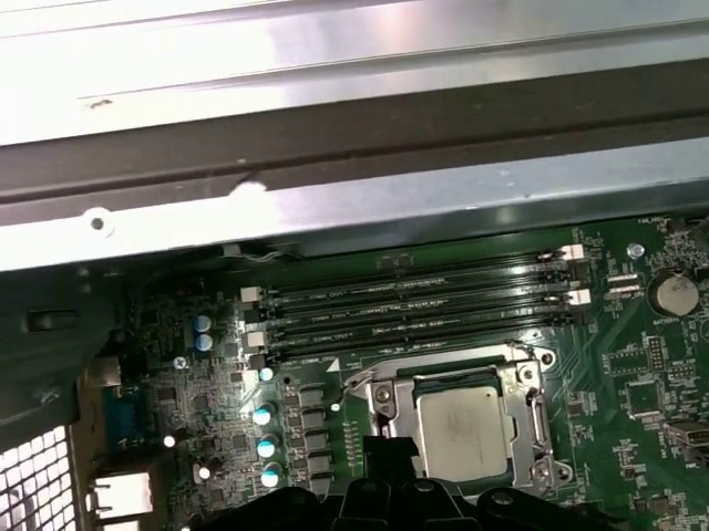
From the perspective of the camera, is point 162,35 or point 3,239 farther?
point 162,35

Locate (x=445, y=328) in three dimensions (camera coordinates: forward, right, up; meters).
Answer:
(0.212, 0.044, -0.027)

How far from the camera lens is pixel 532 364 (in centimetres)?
20.8

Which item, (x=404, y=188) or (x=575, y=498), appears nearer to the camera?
(x=404, y=188)

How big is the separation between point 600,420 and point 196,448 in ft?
0.646

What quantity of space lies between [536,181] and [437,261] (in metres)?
0.148

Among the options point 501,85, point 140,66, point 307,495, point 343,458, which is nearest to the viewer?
point 501,85

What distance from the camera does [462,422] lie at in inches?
8.02

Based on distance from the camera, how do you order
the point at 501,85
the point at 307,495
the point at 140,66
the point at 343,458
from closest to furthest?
the point at 501,85 → the point at 307,495 → the point at 343,458 → the point at 140,66

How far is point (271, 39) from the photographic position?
241 mm

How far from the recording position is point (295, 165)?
0.065m

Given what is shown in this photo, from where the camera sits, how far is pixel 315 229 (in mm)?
66

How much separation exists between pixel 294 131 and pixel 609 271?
20.4 cm

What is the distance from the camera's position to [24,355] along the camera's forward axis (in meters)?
0.124

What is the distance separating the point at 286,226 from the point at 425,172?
0.88 inches

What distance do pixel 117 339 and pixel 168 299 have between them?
29 millimetres

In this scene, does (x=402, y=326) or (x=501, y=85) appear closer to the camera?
(x=501, y=85)

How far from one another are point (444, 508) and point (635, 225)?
0.184m

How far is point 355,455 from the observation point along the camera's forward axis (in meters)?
0.210

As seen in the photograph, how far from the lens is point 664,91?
0.065 m

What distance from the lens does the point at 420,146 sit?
65 mm

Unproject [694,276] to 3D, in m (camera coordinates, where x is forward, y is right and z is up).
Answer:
(0.216, 0.169, -0.002)

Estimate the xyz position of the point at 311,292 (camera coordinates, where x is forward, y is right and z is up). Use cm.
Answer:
(21.2, -2.1, -1.0)
